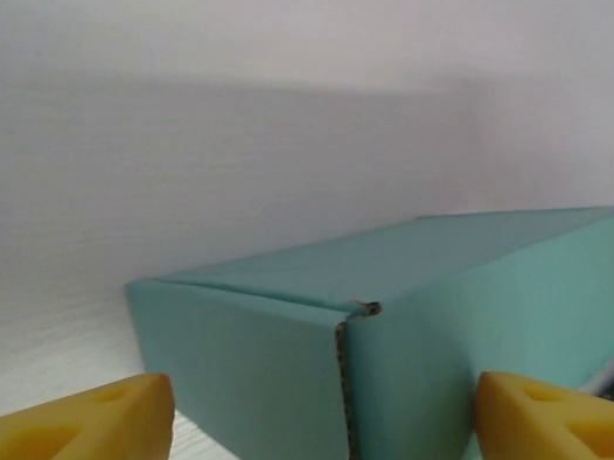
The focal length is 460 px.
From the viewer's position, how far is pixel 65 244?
136 mm

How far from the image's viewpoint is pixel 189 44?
160 mm

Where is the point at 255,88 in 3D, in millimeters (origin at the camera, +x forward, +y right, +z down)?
(177, -20, -55)

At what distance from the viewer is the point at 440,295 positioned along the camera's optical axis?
8.4 centimetres

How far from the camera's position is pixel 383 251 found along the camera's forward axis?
0.132 m

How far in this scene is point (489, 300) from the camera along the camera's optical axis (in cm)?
9.3

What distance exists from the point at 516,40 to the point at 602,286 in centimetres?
23.4

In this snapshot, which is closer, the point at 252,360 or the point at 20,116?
the point at 252,360

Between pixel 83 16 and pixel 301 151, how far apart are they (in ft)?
0.299

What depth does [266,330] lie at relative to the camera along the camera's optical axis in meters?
0.085

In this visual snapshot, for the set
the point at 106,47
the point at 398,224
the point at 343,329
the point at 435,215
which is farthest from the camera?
the point at 435,215

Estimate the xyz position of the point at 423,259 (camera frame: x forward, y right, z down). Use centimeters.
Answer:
(10.8, 2.7, 0.7)

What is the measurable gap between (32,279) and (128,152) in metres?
0.048

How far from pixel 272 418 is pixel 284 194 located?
4.32 inches

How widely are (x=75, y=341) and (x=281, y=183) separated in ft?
0.305

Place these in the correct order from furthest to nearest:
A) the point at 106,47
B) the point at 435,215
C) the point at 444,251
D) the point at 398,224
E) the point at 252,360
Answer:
the point at 435,215 > the point at 398,224 > the point at 106,47 > the point at 444,251 > the point at 252,360

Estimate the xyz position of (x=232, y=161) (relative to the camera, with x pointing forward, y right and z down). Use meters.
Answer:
(0.171, -0.028, -0.026)

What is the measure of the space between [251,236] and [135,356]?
59 millimetres

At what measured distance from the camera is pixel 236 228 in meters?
0.172

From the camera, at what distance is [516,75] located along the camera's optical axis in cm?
30.2

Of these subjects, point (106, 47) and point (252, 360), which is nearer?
point (252, 360)

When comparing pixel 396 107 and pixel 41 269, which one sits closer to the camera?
pixel 41 269

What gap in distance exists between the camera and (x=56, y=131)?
134mm
